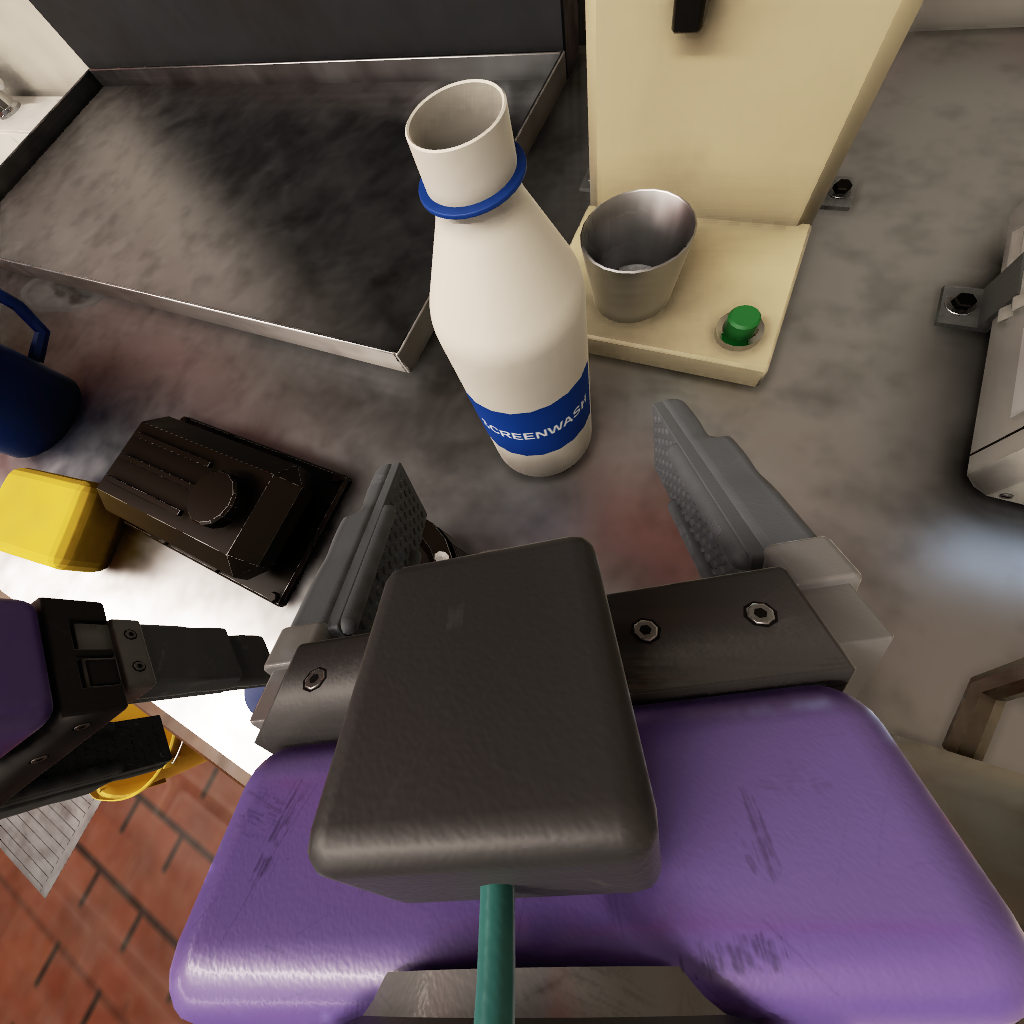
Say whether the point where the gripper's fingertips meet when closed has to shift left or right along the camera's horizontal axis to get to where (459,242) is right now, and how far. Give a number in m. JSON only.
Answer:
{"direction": "left", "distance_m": 0.025}

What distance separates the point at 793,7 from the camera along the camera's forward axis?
0.203m

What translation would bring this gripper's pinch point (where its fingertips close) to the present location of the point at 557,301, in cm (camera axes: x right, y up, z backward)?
(1.2, 6.6, -0.4)

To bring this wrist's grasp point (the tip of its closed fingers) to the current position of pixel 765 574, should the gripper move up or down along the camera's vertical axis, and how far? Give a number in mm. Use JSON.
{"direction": "down", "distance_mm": 29}

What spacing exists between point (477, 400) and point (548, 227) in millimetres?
85

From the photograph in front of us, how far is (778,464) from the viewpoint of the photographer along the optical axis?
262 mm

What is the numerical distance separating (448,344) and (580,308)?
5.9cm

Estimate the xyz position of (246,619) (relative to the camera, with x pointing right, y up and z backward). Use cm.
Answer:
(-20.4, -8.3, -30.9)

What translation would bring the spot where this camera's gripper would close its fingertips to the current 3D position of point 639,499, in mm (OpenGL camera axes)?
(81, -10, -117)

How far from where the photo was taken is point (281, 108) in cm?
53.2

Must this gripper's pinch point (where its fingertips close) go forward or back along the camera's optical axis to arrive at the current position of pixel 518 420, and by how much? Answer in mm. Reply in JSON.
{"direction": "forward", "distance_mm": 59}

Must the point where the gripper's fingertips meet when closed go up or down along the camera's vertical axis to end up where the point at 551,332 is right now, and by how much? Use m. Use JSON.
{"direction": "up", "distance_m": 0.056}

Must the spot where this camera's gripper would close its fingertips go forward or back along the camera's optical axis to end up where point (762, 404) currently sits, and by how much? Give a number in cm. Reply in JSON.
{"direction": "forward", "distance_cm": 11.9}

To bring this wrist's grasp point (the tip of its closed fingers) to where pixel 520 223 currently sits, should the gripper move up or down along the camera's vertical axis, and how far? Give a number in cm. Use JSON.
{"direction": "up", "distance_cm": 8.3}

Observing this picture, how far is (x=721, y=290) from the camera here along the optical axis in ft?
0.944

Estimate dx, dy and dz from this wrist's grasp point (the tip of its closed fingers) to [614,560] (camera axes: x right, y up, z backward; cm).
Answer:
(6.1, -5.1, -10.8)

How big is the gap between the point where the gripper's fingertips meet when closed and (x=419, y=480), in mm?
176

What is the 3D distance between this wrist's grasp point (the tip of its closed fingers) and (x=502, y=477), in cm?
14.4

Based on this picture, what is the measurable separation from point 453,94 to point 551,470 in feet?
0.623

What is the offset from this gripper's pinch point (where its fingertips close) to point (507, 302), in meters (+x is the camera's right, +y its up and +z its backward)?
(-0.008, 0.062, 0.003)
